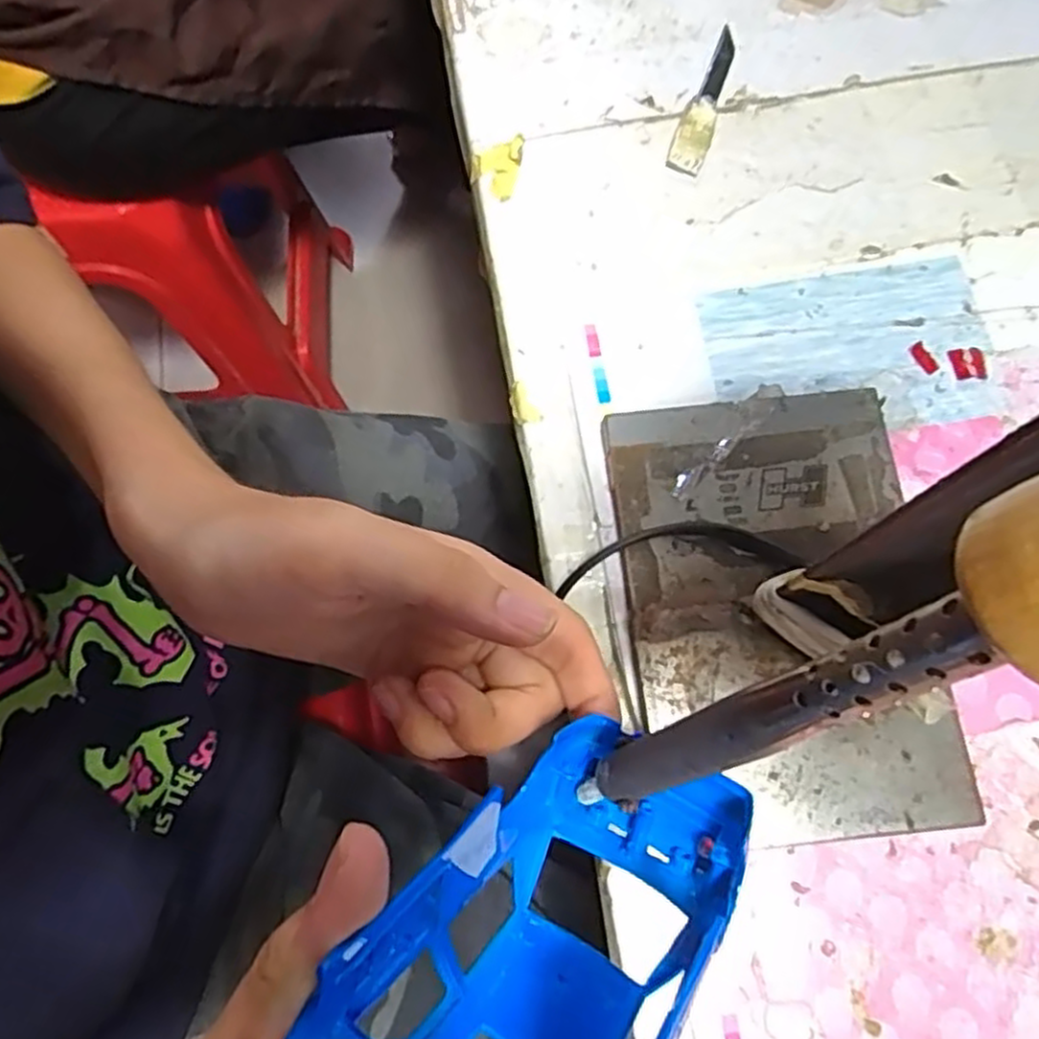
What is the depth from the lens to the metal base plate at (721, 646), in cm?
25.3
